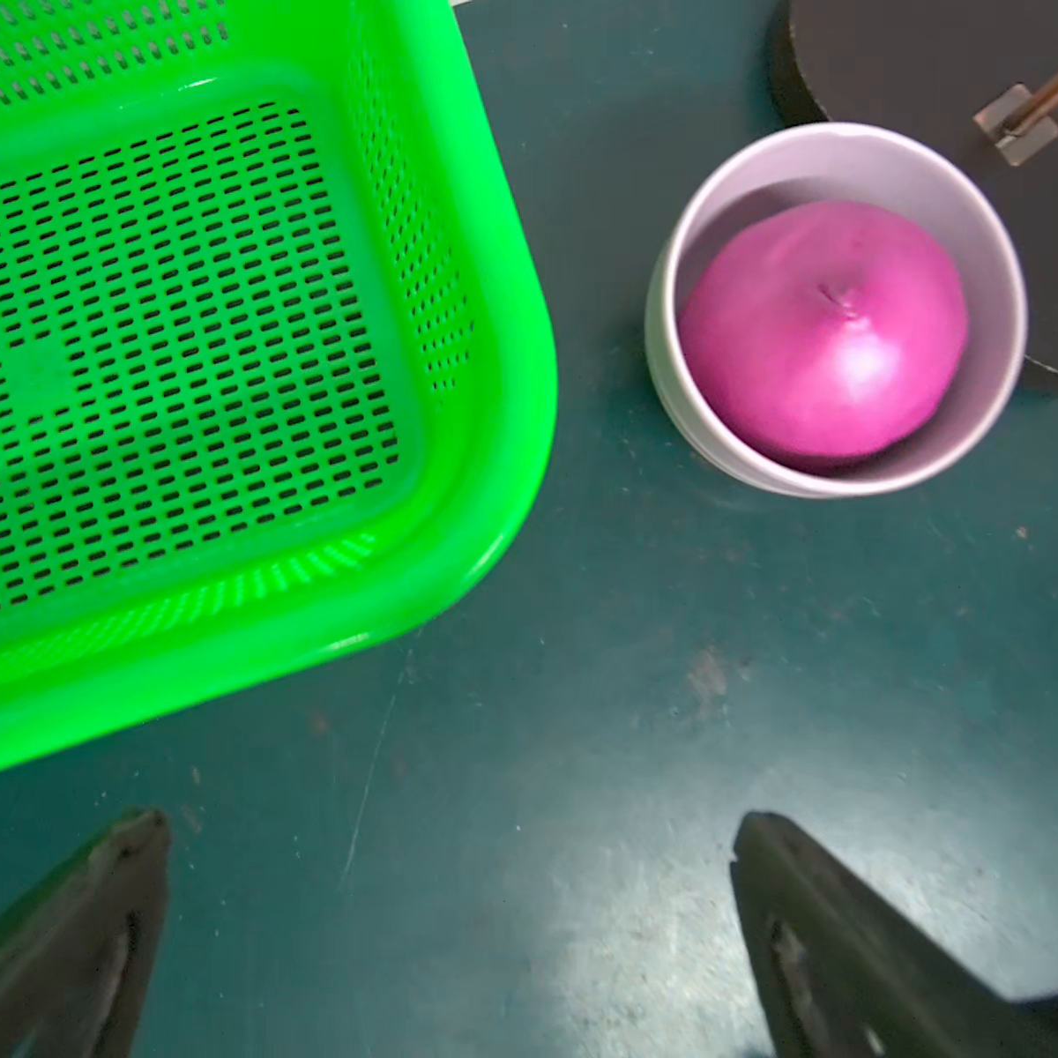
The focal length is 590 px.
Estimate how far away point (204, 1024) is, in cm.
23.4
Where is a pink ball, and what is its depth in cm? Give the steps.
Pixel: (822, 324)
Edges: (776, 215), (881, 450)
Apparent size = sqrt((881 - 776)^2 + (450 - 215)^2) = 257 px
Actual size: about 7.9 cm
Distance from the camera = focal length * actual size / apparent size = 590 * 7.9 / 257 = 18.1 cm
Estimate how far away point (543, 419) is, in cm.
15.6
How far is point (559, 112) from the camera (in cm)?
26.1
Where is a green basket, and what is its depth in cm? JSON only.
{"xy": [86, 346], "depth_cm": 25.4}
